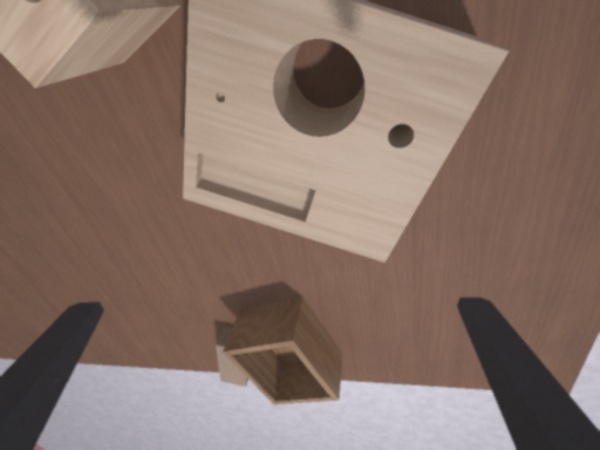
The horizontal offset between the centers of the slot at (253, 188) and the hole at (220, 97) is 0.059 m.
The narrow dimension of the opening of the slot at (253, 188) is 0.027 m.
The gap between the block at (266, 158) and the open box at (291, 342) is 0.124 m.
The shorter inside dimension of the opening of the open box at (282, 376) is 0.072 m.
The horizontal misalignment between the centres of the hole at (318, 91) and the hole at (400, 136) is 0.051 m.
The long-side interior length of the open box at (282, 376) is 0.095 m.
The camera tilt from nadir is 37 deg.
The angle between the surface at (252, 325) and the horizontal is 90 deg.
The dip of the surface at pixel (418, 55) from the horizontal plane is 0 deg.
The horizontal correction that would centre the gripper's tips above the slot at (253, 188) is 0.060 m.
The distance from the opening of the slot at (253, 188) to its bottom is 0.009 m.
